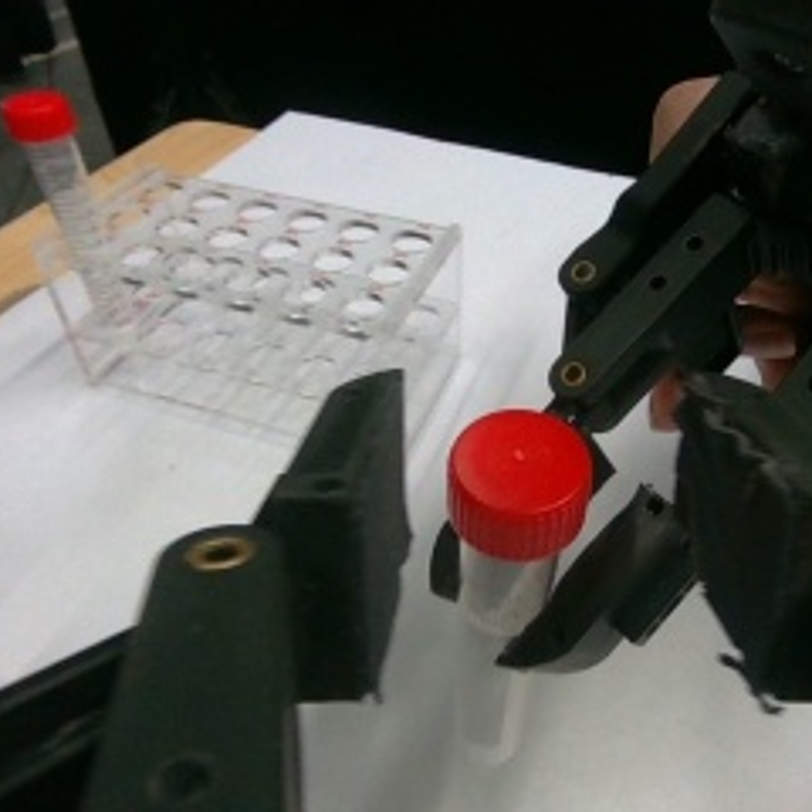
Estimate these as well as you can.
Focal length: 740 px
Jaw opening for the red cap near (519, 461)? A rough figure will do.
2 centimetres
